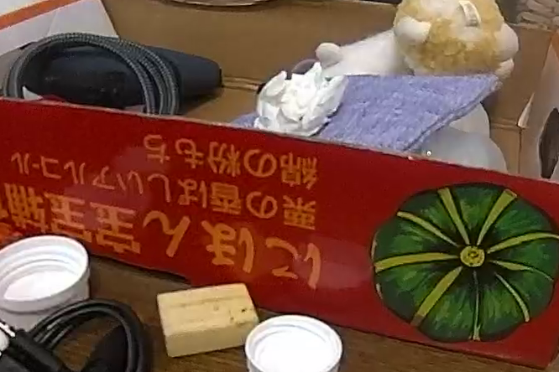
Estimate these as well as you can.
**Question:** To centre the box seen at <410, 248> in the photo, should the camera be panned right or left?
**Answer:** right

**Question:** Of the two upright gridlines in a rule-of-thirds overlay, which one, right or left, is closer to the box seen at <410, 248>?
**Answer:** right

